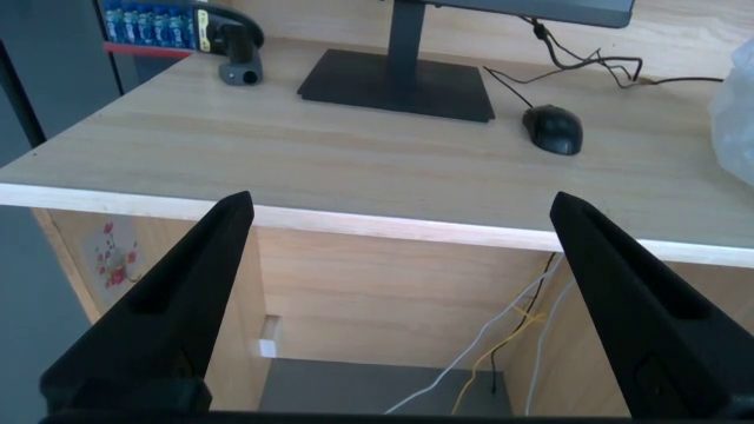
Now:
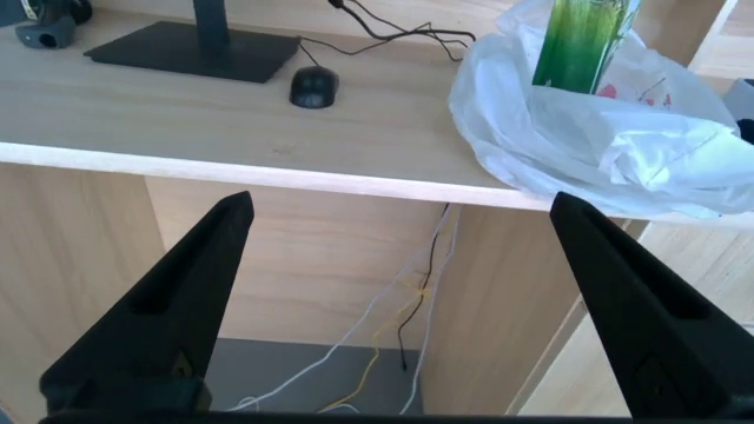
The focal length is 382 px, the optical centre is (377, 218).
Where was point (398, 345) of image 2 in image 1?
[491, 367]
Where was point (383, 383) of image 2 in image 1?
[477, 407]
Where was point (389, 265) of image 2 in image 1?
[494, 288]
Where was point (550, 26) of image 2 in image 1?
out of view
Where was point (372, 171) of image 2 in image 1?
[701, 235]
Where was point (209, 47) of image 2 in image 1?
[400, 80]
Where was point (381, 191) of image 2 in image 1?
[710, 256]
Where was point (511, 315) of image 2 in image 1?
hidden
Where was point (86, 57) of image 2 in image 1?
[298, 95]
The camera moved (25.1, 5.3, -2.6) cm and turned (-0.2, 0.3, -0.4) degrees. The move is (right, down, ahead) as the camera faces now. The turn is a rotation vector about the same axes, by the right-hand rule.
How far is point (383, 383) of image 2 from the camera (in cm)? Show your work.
Same point in image 1: (477, 407)
Lens distortion: small
Corrected for the turn = (477, 407) rotated by (0.2, -0.3, 0.4) degrees = (473, 406)
Disparity in x = 473 - 383 = 90 px
Pixels from centre = 473 - 377 = 96 px
Depth = (focal length * move right - pixels from centre * move ahead) / disparity = (382 * 25.1 - 96 * (-2.6)) / 90 = (9588.2 - (-249.6)) / 90 = 9837.8 / 90 = 109.3 cm
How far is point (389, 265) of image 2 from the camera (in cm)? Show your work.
Same point in image 1: (494, 288)
Lens distortion: small
Corrected for the turn = (494, 288) rotated by (0.2, -0.3, 0.4) degrees = (491, 287)
Disparity in x = 491 - 389 = 102 px
Pixels from centre = 491 - 377 = 114 px
Depth = (focal length * move right - pixels from centre * move ahead) / disparity = (382 * 25.1 - 114 * (-2.6)) / 102 = (9588.2 - (-296.4)) / 102 = 9884.6 / 102 = 96.9 cm
